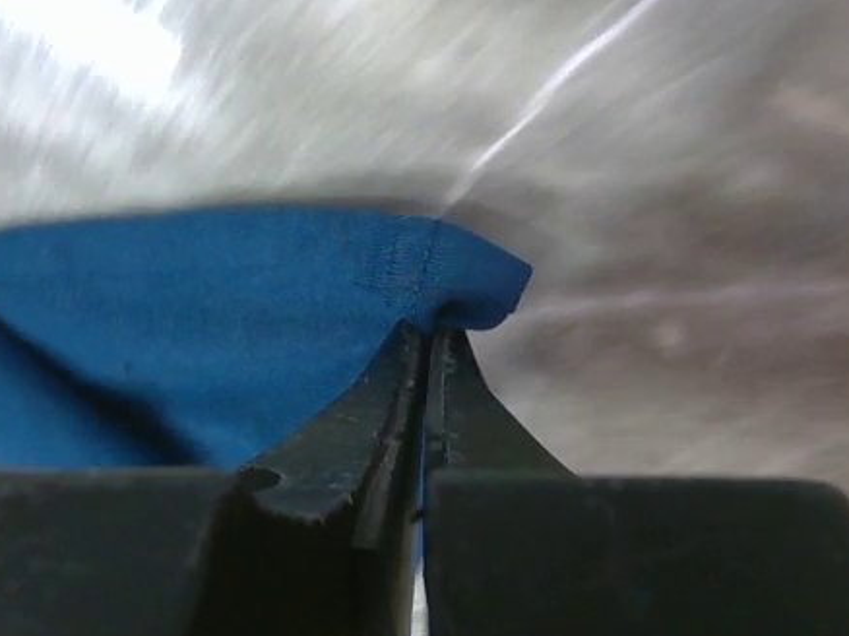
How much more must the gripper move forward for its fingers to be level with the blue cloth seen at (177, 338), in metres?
0.007 metres
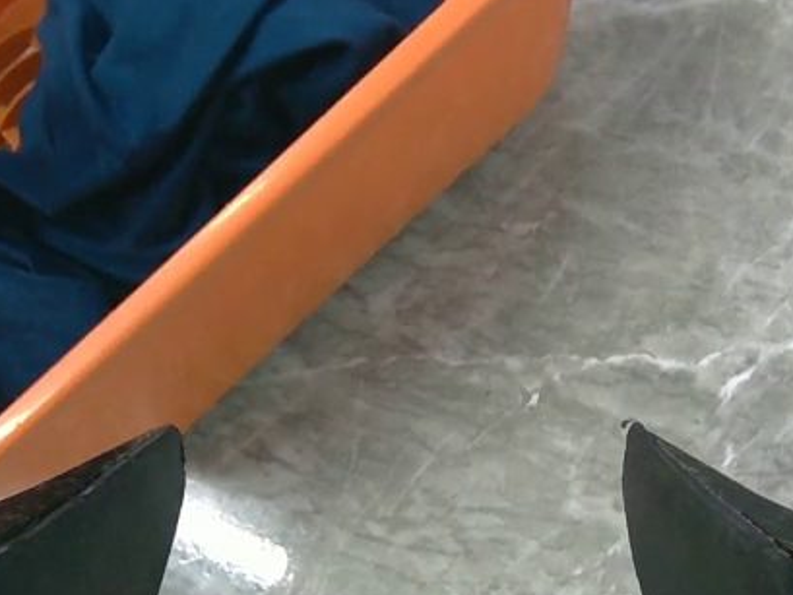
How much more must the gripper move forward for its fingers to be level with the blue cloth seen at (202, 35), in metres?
0.190 metres
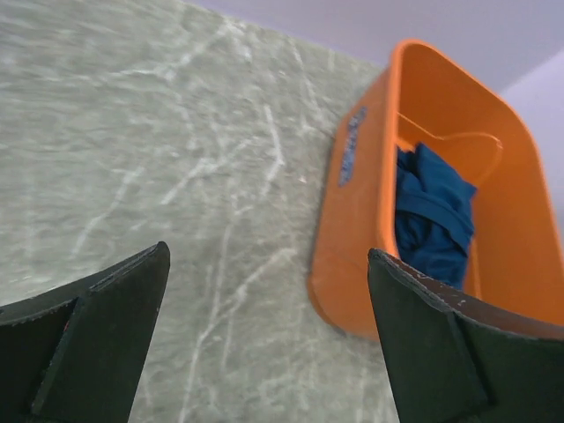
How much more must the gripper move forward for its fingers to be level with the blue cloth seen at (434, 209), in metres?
0.197 metres
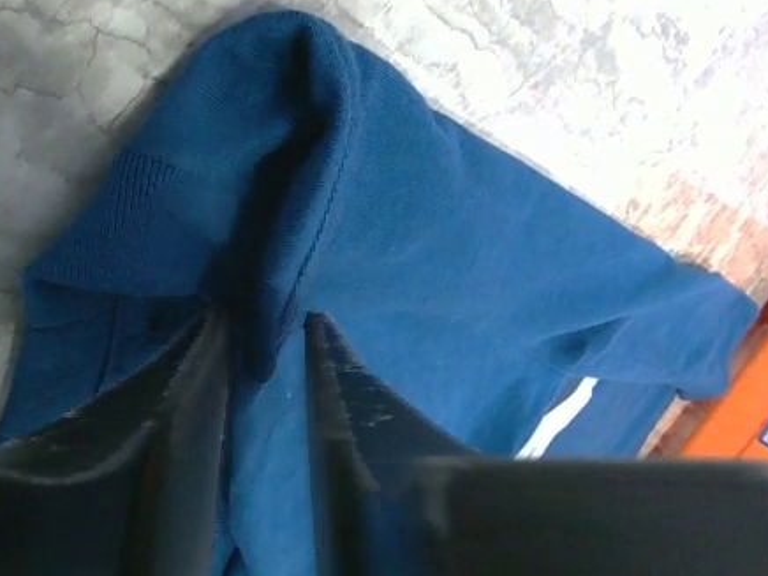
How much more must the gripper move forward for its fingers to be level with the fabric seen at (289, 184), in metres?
0.018 metres
